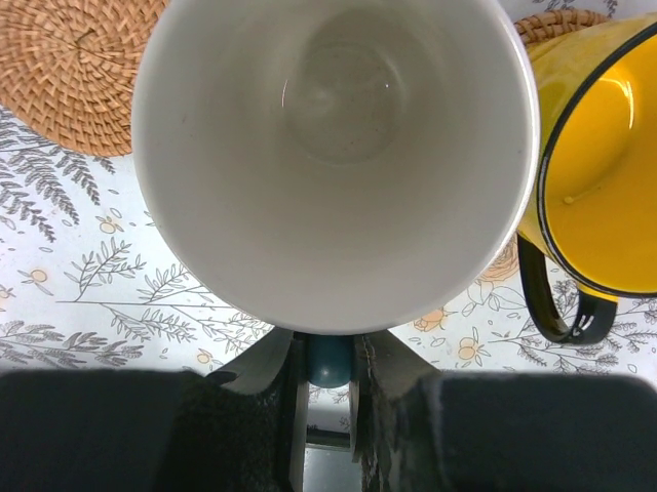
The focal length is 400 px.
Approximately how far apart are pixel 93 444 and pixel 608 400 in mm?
41

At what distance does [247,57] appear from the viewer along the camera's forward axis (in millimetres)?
101

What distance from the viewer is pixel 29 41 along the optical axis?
0.178 m

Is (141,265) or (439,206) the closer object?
(439,206)

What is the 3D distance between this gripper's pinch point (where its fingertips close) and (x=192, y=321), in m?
0.132

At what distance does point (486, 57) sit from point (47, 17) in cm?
19.2

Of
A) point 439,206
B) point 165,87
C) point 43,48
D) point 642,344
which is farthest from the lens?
point 642,344

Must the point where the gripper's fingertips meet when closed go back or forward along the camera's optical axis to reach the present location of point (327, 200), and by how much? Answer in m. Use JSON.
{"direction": "back", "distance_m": 0.025}

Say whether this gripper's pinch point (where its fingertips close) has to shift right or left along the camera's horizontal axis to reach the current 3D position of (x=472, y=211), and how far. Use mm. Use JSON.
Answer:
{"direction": "right", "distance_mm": 33}

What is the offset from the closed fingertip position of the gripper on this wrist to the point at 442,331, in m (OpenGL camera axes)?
(0.070, -0.032, -0.102)

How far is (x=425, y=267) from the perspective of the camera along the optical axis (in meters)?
0.094

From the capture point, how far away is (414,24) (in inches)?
3.90

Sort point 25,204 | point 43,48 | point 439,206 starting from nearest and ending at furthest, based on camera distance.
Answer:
point 439,206 → point 43,48 → point 25,204

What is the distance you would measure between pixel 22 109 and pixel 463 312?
0.258 m

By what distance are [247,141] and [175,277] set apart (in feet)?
0.479

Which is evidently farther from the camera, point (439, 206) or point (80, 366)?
point (80, 366)

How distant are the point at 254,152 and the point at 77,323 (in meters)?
0.202

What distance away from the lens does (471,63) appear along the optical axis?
88mm

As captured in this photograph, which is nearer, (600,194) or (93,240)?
(600,194)

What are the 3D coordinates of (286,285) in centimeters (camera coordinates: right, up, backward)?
(-1.1, -0.8, -9.4)

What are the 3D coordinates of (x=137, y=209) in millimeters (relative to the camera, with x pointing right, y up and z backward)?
(-106, 22, -217)

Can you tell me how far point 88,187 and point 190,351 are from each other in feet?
0.375

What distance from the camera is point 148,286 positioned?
0.776ft

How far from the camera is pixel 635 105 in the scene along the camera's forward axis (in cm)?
18.0

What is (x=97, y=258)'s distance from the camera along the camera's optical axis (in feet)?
0.750

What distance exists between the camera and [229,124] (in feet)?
0.340

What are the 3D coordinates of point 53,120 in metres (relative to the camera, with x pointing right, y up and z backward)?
(-0.134, 0.063, -0.191)
